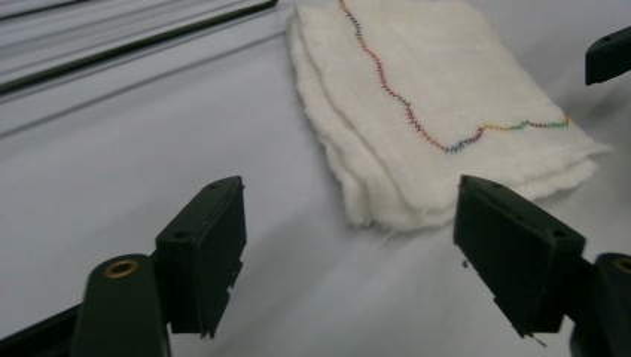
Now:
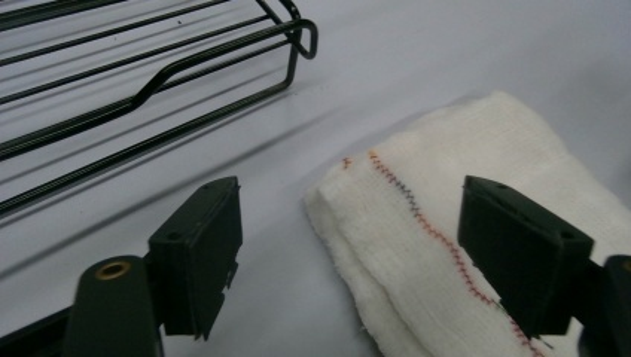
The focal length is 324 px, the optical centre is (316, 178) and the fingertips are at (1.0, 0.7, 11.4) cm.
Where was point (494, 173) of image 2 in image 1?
[436, 44]
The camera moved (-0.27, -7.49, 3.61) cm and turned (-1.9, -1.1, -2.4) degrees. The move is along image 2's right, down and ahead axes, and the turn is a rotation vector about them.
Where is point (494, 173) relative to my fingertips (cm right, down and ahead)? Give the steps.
In image 1: (436, 44)
Lens distortion: small
Without the rotation = (436, 44) rotated by (1.9, 1.1, 2.4) degrees = (451, 36)
Disparity in y = 36 - 173 = -137 px
Pixels from centre = 36 - 178 = -142 px
Depth = (focal length * move down - pixels from centre * move ahead) / disparity = (324 * (-7.49) - (-142) * 3.61) / (-137) = (-2426.76 - (-512.62)) / (-137) = -1914.14 / (-137) = 14.0 cm
Right of the camera = (x - centre x) * depth / focal length = (494 - 316) * 14.0 / 324 = 7.7 cm
Down from the camera = (y - centre y) * depth / focal length = (173 - 178) * 14.0 / 324 = -0.2 cm
Offset = (right, down, depth) - fingertips = (7.7, -0.2, 14.0) - (1.0, 0.7, 11.4) = (6.7, -0.9, 2.6) cm
Would the fingertips close on that exact spot? no
